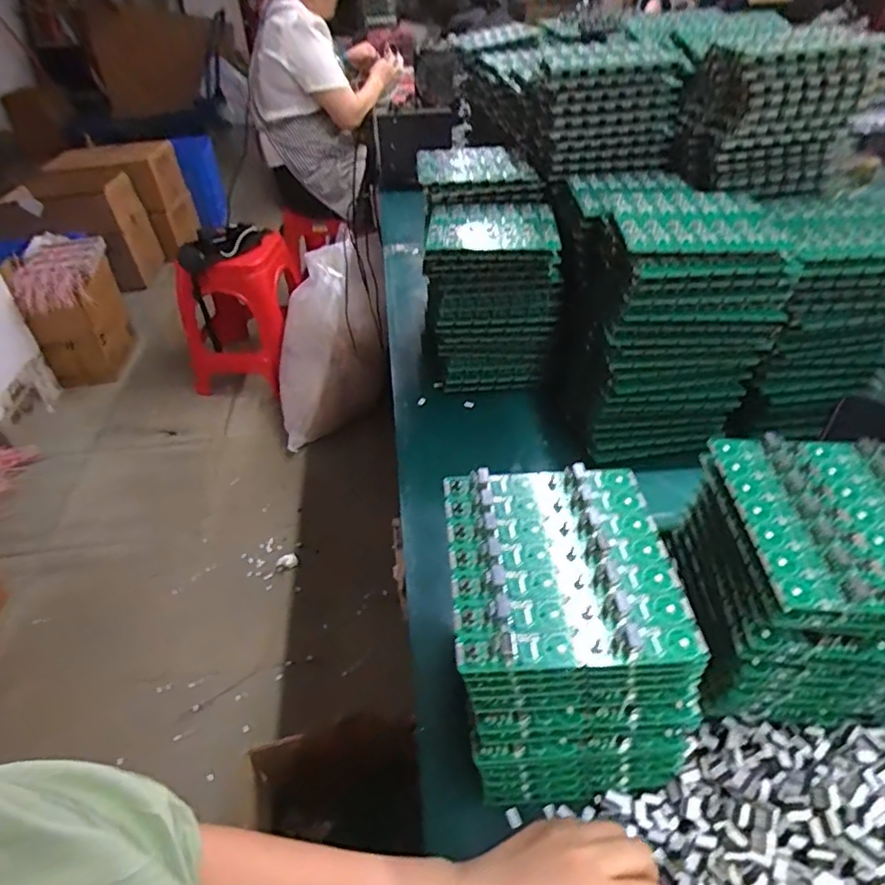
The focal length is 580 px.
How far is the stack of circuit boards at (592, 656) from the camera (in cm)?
41.0
